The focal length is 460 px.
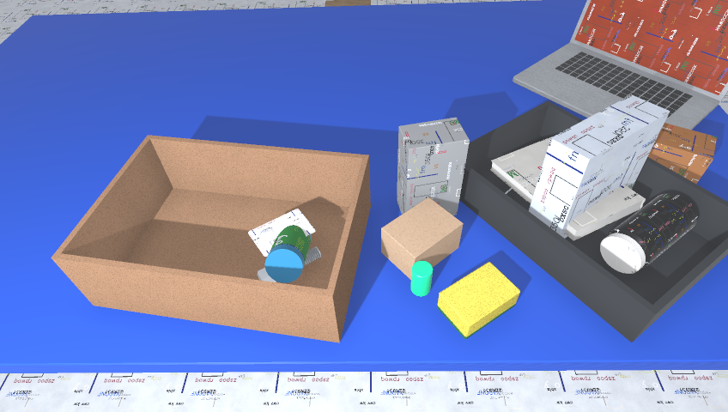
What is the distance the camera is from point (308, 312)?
0.590 m

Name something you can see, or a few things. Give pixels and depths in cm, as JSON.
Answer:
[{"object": "sponge", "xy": [477, 299], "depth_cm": 63.2}, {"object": "cylinder", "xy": [421, 278], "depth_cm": 64.9}, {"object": "jar", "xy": [648, 233], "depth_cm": 66.2}, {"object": "card", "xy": [276, 227], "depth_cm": 68.8}]

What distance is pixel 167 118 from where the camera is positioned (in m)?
1.011

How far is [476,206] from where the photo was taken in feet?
2.557

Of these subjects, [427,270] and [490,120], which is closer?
[427,270]

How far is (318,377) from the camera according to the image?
1.405 metres

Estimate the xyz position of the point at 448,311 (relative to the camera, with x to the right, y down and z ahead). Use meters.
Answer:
(0.118, 0.146, 0.640)

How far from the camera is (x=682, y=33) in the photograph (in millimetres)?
977

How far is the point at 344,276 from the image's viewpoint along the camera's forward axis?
0.619 metres

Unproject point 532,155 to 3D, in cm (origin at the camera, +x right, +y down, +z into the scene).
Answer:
(29.7, -8.8, 80.8)

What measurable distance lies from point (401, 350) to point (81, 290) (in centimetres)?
46.4

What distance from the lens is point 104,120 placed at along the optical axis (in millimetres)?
1015

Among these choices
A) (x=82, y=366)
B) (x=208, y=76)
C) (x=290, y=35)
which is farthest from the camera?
(x=290, y=35)

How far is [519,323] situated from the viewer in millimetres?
649

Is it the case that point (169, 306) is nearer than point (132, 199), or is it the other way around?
point (169, 306)

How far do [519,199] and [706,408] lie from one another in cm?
104.0

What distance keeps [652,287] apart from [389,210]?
41.6 centimetres

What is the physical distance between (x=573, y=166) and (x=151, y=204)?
67.5 centimetres
